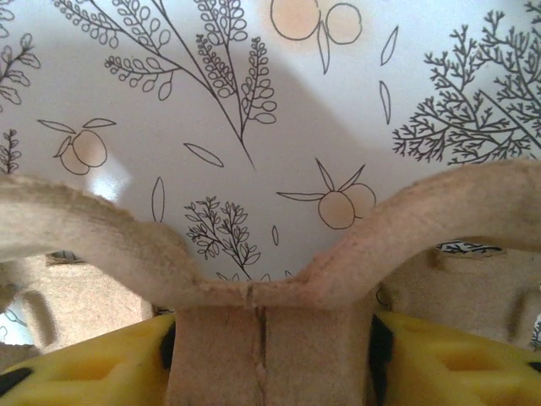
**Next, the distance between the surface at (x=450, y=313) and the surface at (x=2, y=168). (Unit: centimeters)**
12.9 cm

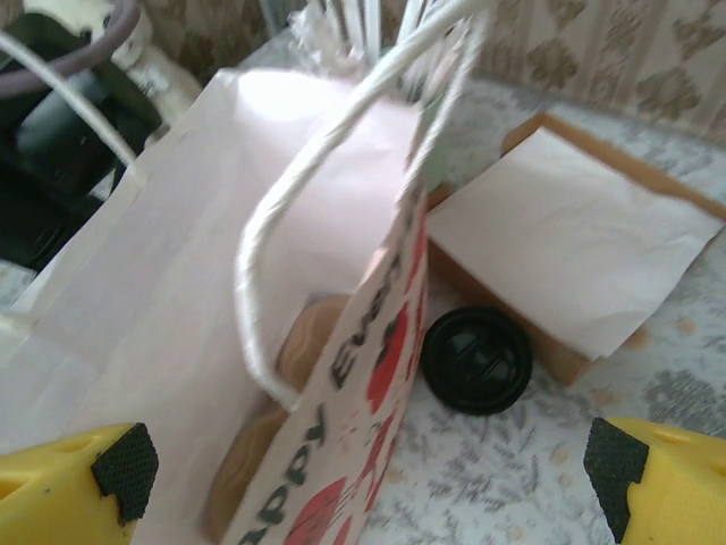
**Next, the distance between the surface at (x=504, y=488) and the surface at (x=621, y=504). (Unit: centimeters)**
28.9 cm

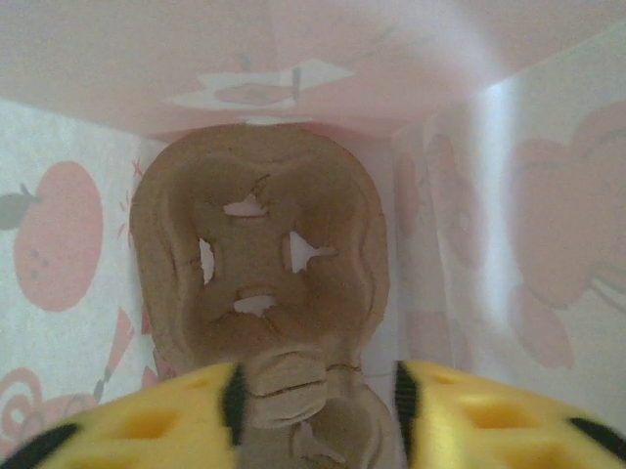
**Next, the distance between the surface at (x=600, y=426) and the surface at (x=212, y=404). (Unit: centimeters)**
6.6 cm

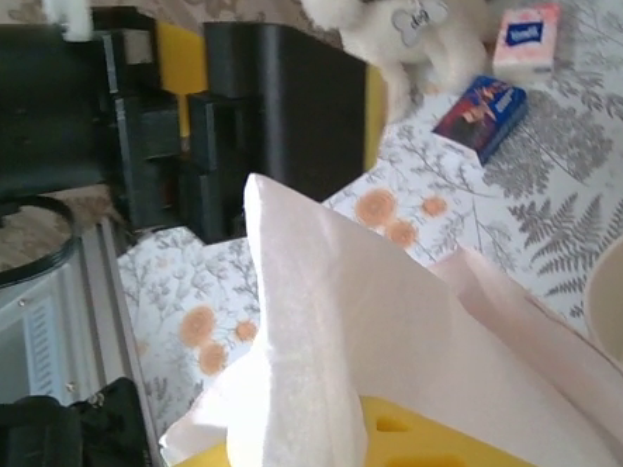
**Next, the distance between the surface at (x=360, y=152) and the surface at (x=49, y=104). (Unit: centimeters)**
9.6 cm

